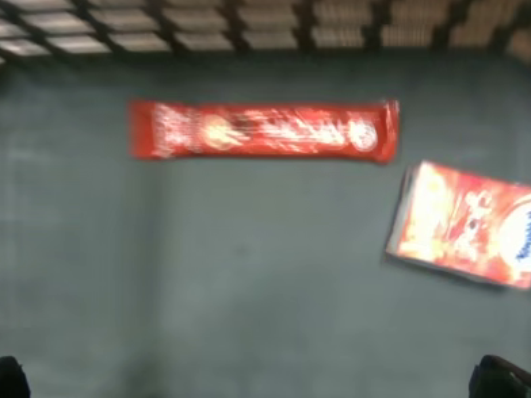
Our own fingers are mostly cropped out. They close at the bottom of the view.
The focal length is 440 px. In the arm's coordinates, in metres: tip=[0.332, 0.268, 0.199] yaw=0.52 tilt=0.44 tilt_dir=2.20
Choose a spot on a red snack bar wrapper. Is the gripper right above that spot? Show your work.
Red snack bar wrapper: at (258, 130)
Going straight down, the gripper lands at: (267, 275)
Gap right in the image ≈ -0.006 m
Gap up in the image ≈ 0.086 m
Image right, in the arm's axes = (cos(yaw), sin(yaw)) = (cos(0.52), sin(0.52)) = (0.868, 0.497)
Image up, in the arm's axes = (-sin(yaw), cos(yaw)) = (-0.497, 0.868)
Move = gap right × image right + gap up × image up = -0.006 × (0.868, 0.497) + 0.086 × (-0.497, 0.868) = (-0.048, 0.072) m
Goal = tip + move = (0.332, 0.268) + (-0.048, 0.072) = (0.284, 0.340) m
Length of the move = √((-0.048)² + 0.072²) = 0.087 m
Lined up (within 0.02 m)? 0.087 ≥ 0.02, so no
